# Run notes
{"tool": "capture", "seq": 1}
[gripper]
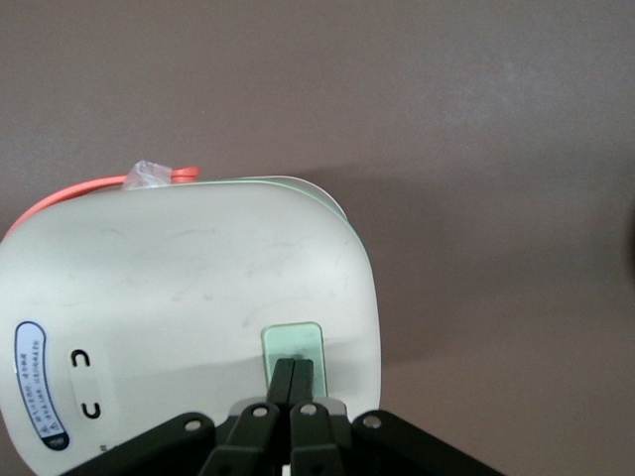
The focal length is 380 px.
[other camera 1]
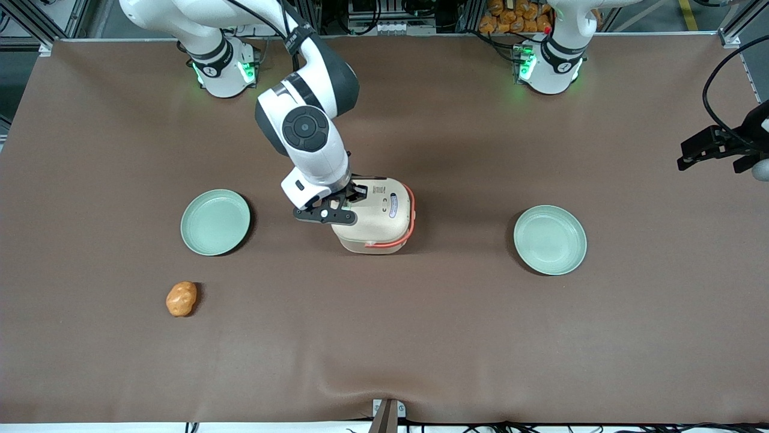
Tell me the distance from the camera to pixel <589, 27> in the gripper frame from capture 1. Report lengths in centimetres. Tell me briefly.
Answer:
30.2 cm.
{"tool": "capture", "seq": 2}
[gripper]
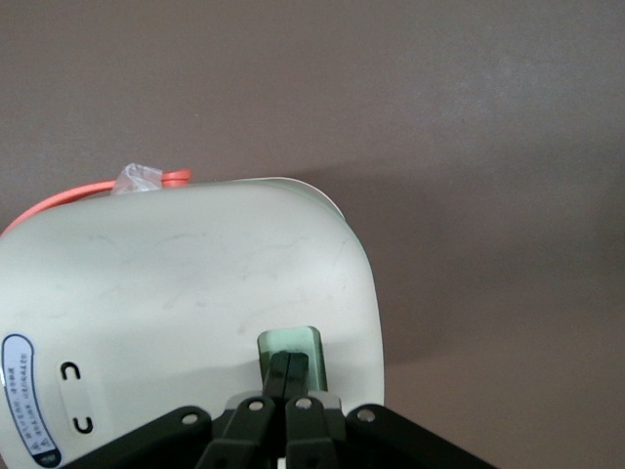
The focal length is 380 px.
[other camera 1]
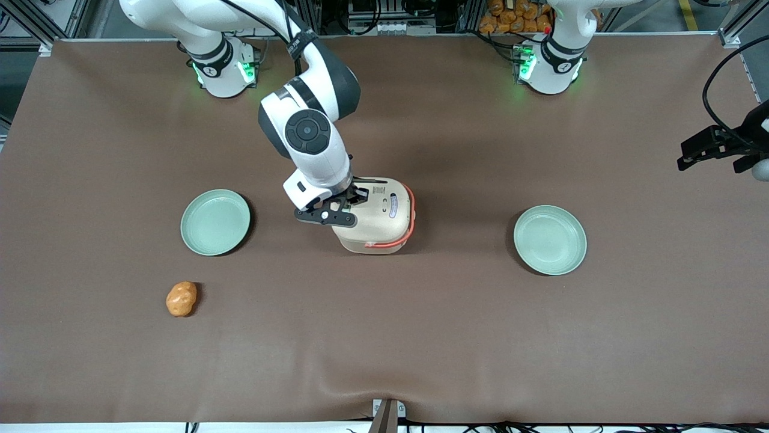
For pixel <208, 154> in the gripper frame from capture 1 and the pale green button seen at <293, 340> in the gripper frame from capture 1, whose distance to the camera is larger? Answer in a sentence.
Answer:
Pixel <208, 154> in the gripper frame from capture 1 is more distant.
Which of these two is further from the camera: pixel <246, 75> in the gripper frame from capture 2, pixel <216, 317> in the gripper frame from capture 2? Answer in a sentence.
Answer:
Pixel <246, 75> in the gripper frame from capture 2 is farther.
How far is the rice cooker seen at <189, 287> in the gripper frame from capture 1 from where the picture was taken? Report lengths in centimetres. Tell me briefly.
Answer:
Around 15.7 cm.
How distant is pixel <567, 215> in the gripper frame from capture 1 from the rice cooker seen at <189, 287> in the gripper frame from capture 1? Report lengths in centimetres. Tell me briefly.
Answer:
Around 32.5 cm, point to point.
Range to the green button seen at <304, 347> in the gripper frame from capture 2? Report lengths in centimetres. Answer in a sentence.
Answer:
That's 15.5 cm.
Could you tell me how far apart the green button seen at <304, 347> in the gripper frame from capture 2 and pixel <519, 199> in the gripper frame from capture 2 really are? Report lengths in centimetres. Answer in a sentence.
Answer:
It's about 25.6 cm.
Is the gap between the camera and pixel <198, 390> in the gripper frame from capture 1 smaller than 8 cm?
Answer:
No
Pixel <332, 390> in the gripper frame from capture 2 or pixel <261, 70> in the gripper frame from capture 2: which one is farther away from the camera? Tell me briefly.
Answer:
Pixel <261, 70> in the gripper frame from capture 2.
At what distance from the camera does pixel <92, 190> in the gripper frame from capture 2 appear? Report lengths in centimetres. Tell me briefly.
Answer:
Somewhere near 18.1 cm.
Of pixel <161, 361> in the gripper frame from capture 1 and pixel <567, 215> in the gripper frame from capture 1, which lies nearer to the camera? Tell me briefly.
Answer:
Looks like pixel <161, 361> in the gripper frame from capture 1.
